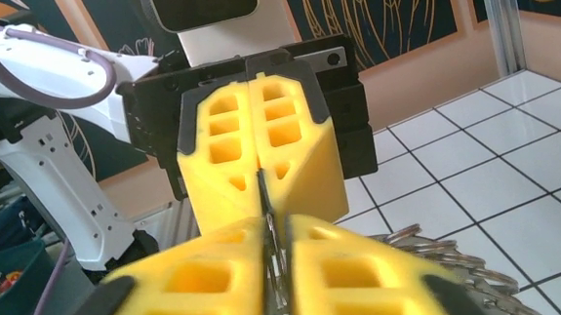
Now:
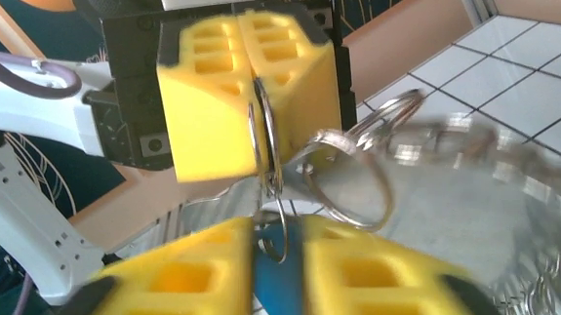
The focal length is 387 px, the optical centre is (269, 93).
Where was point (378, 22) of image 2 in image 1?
[411, 56]
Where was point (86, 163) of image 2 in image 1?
[114, 141]
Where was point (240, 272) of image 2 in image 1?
on the gripper
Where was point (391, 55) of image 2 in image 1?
[419, 88]
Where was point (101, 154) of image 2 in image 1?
moved
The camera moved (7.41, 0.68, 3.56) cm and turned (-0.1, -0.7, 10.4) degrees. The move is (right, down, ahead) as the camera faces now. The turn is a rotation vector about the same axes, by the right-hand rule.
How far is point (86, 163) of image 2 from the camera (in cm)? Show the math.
In image 1: (114, 141)
Lens distortion: small
With the camera's turn undone = (114, 141) rotated by (0.1, 0.7, -10.4) degrees = (131, 167)
Parallax in x = 131 − 86 = 45 px
Pixels from centre = 131 − 269 = -138 px
Depth = (focal length × move right − pixels from centre × move ahead) / parallax = (387 × 7.41 − (-138) × 3.56) / 45 = (2867.67 − (-491.28)) / 45 = 3358.95 / 45 = 74.6 cm
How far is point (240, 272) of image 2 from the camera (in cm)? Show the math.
In image 1: it moves with the camera, so can't triangulate
Depth by eye ≈ 6.5 cm
